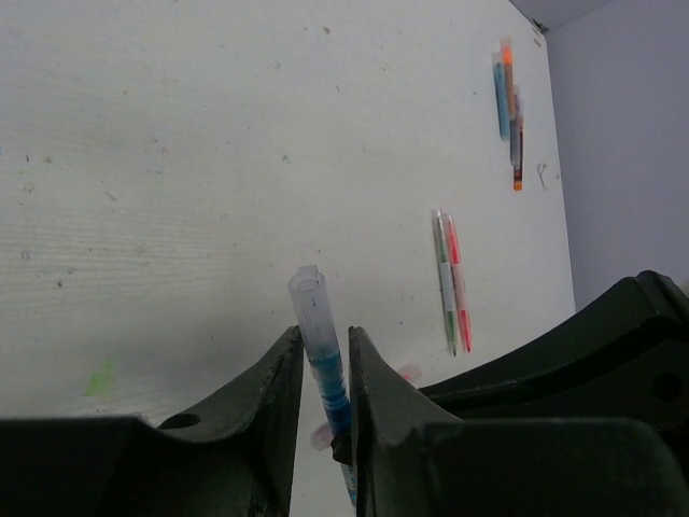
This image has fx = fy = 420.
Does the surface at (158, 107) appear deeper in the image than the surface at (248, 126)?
nope

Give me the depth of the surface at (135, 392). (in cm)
I'd estimate 21.1 cm.

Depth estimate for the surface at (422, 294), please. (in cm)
Roughly 39.3 cm from the viewpoint.

